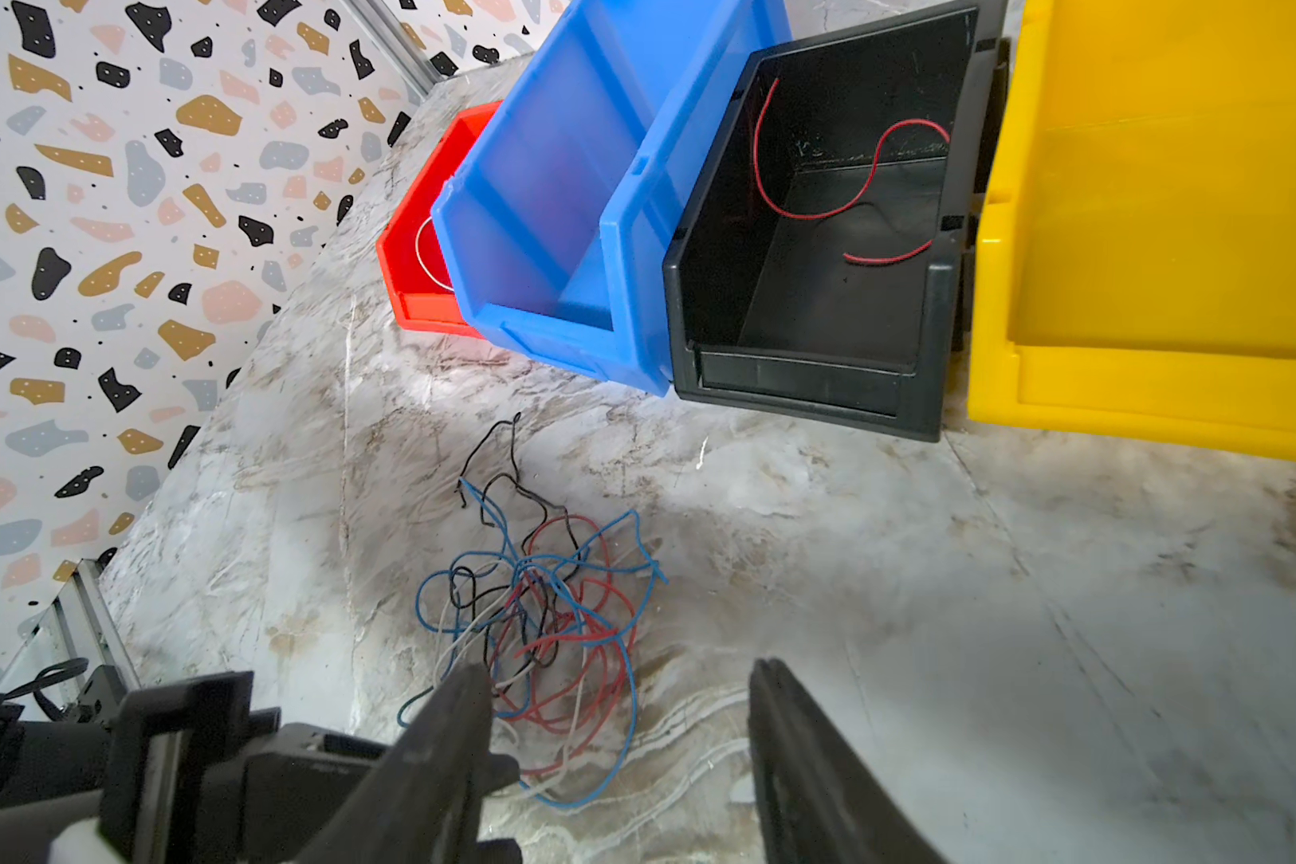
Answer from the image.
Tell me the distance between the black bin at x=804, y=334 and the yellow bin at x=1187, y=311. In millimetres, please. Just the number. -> 147
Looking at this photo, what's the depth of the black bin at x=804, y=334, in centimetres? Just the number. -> 28.9
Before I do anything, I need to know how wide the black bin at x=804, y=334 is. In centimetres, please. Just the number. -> 12.3
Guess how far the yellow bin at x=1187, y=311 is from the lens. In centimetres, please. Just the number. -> 21.0
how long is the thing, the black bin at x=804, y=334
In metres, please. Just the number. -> 0.184
